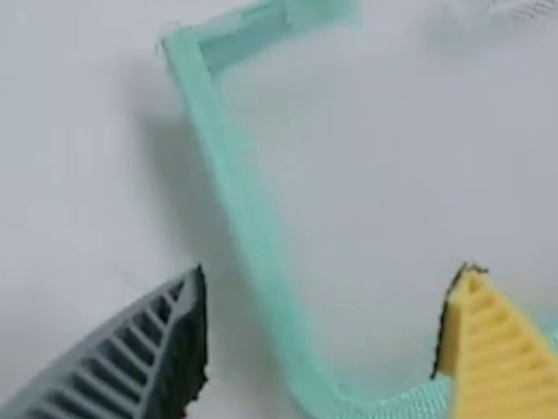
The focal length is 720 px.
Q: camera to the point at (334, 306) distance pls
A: 205 mm.
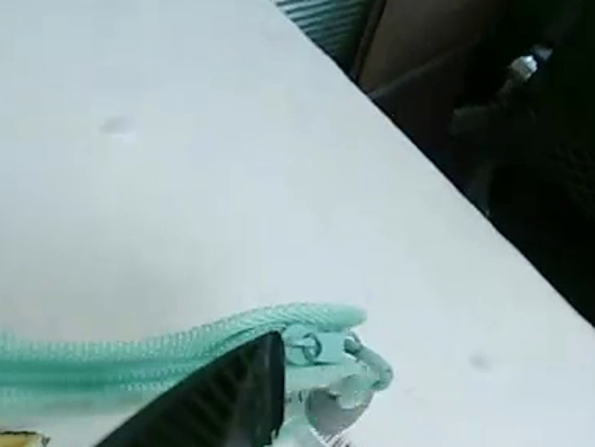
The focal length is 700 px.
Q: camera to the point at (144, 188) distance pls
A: 425 mm.
